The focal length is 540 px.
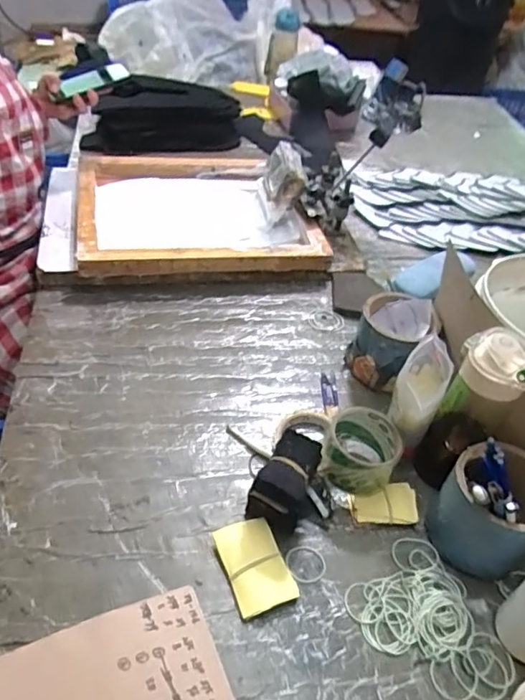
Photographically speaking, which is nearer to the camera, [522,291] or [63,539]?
[63,539]

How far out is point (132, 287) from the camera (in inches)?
34.88

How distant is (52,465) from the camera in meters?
0.631

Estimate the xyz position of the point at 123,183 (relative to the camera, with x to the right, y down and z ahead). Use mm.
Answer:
(-273, -328, 1061)

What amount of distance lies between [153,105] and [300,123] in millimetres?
370

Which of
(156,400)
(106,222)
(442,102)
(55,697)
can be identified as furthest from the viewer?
(442,102)

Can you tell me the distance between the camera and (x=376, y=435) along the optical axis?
0.663m

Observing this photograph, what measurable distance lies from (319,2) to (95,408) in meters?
2.296

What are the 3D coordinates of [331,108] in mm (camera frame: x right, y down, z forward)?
(171, -597, 1336)

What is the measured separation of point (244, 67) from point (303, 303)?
1.041 metres

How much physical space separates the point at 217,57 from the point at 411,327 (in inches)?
46.01

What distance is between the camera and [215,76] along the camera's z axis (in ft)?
5.152

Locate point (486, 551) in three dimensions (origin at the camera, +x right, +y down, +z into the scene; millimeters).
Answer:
(232, 208, 559)

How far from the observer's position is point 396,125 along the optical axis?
3.027 feet

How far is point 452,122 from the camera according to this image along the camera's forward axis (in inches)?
57.71

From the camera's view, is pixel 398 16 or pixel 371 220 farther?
pixel 398 16

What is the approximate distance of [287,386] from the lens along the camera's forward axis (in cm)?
76.6

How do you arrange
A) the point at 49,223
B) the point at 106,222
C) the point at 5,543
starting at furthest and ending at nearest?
1. the point at 106,222
2. the point at 49,223
3. the point at 5,543

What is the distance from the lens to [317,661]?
51.1cm

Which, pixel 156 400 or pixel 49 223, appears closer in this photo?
pixel 156 400

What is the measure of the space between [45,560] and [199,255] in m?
0.498

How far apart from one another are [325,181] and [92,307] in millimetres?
520

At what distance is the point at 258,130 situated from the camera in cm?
132.7
